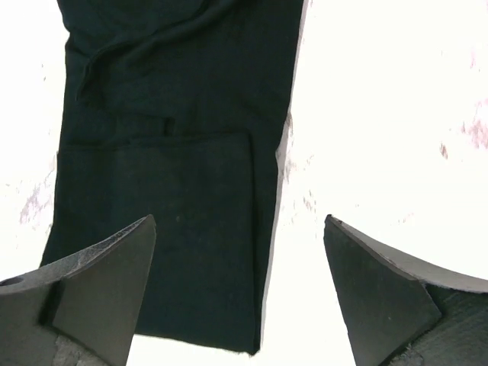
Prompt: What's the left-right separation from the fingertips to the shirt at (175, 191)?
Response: 61 mm left

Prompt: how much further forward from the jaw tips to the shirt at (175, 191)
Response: roughly 98 mm

